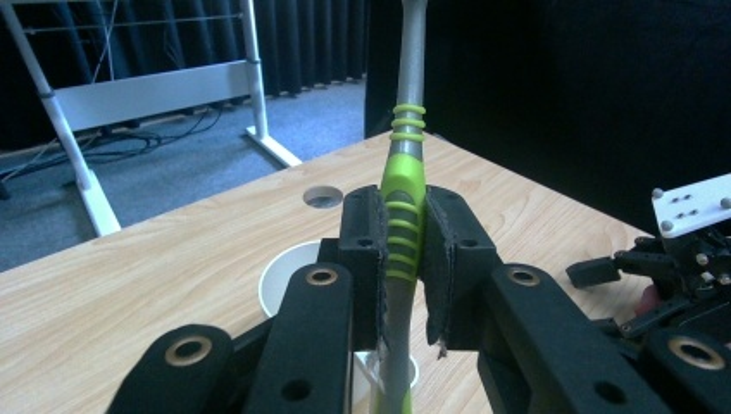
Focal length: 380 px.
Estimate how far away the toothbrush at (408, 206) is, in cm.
10.0
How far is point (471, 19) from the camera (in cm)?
106.0
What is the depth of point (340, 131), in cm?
182.4
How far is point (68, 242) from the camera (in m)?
1.190
